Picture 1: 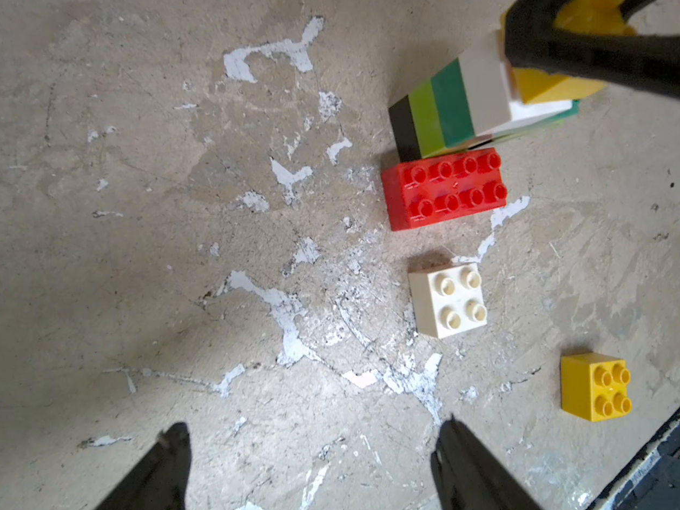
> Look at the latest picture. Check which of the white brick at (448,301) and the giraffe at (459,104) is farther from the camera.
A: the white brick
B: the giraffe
A
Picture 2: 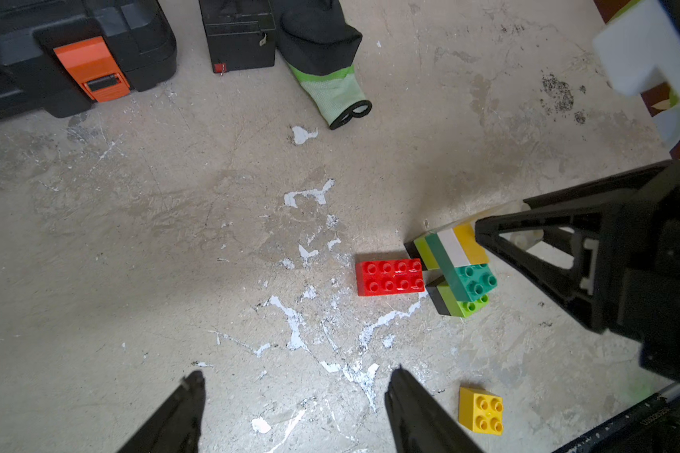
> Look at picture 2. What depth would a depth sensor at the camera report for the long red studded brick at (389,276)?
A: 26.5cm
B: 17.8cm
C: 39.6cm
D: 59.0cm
A
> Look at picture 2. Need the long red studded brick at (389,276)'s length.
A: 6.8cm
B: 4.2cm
A
